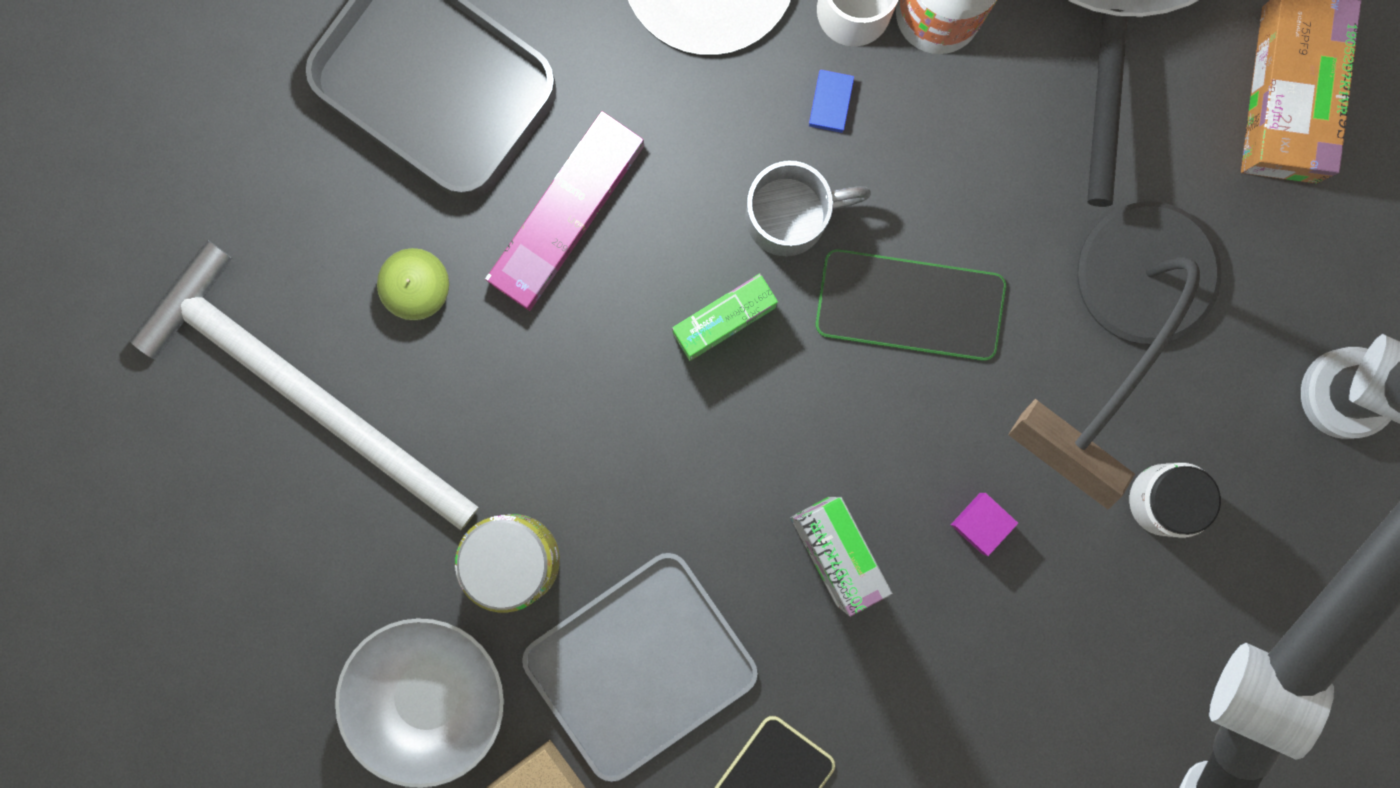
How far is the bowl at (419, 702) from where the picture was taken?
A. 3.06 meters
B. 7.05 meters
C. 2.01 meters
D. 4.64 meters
C.

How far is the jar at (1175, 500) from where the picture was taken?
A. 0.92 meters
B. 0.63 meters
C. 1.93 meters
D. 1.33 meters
C.

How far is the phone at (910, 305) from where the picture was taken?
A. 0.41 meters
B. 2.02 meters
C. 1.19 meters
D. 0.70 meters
B.

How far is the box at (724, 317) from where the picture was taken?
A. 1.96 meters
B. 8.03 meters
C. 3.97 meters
A.

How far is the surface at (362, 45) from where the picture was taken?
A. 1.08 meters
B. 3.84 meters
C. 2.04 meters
C.

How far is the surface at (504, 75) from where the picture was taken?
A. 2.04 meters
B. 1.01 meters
A.

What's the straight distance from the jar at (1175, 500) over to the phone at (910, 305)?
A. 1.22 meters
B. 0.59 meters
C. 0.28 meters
C.

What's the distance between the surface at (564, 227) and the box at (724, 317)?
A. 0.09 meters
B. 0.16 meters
B.

